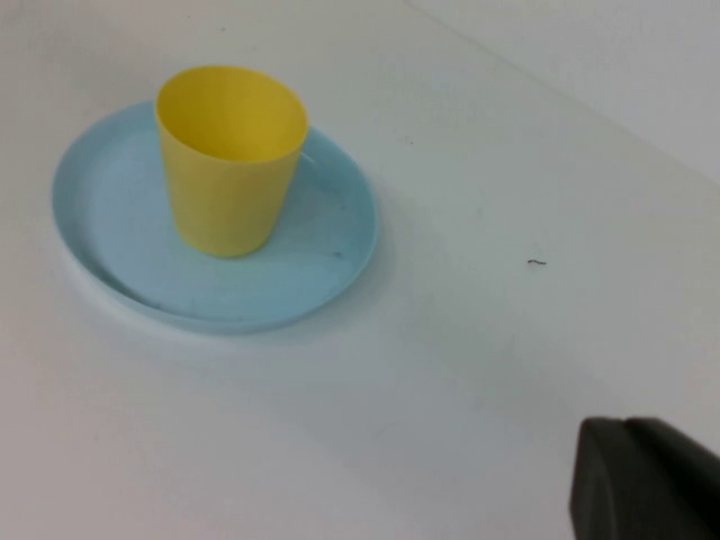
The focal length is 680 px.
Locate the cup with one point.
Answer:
(230, 158)

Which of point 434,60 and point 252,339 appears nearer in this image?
point 252,339

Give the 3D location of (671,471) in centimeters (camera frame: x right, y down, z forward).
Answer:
(4.4, 2.7, 9.3)

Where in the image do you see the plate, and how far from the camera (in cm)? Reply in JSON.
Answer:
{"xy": [336, 230], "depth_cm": 44.4}

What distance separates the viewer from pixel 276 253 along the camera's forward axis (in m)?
0.420

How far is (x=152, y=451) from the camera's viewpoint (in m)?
0.328

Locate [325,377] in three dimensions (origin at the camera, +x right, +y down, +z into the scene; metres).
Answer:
(-0.014, 0.055, 0.374)

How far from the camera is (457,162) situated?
20.45 inches

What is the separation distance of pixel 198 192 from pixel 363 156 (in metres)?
0.175

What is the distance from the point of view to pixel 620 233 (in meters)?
0.508

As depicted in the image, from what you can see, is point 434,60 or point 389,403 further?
point 434,60

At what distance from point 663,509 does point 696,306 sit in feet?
1.452

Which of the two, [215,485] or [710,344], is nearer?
[215,485]

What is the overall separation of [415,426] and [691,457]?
0.276m

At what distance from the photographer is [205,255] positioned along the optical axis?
1.333ft

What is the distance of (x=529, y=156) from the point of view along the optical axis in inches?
21.33

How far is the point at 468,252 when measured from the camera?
461mm

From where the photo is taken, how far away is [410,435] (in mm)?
363

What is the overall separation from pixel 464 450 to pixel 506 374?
0.201ft
